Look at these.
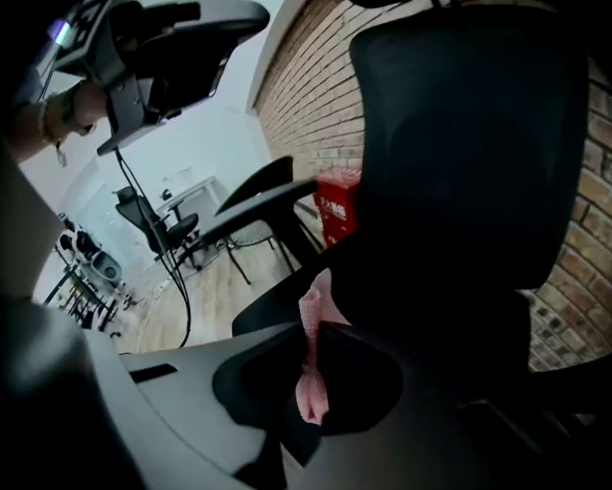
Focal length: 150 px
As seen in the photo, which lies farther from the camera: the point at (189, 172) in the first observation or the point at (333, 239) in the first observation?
The point at (189, 172) in the first observation

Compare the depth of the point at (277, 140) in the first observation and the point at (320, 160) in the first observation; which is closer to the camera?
The point at (320, 160) in the first observation

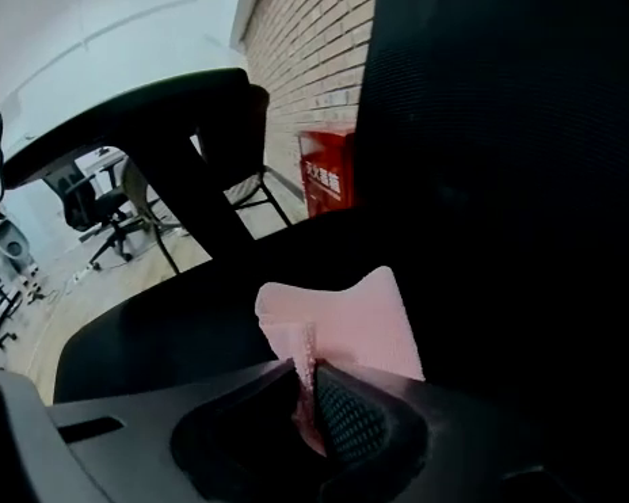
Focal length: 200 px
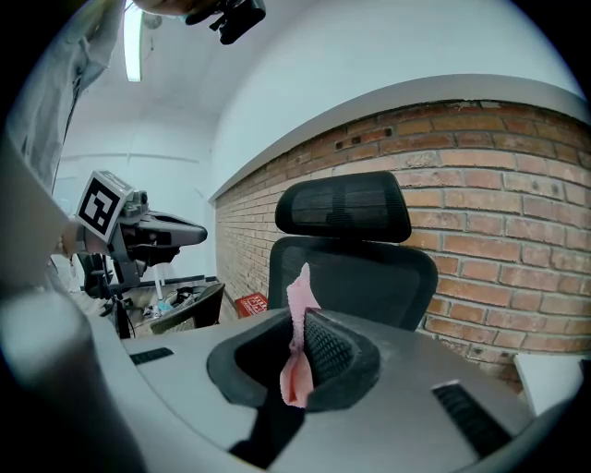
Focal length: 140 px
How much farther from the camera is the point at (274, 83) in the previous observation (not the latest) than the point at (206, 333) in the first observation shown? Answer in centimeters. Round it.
35 cm

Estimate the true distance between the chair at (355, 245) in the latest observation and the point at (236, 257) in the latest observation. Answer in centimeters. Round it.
130 cm

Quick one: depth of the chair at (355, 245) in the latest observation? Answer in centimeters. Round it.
43 cm

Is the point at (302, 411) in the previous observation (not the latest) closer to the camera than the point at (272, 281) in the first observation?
Yes

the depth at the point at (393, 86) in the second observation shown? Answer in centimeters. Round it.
17 cm

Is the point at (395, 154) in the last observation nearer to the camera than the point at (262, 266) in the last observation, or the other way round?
The point at (395, 154) in the last observation

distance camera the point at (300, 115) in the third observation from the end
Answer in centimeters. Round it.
90 cm

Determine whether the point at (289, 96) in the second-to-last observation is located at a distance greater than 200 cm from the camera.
No

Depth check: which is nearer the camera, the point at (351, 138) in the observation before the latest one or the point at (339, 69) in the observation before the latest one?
The point at (351, 138) in the observation before the latest one

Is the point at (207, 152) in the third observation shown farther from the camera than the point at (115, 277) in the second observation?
Yes

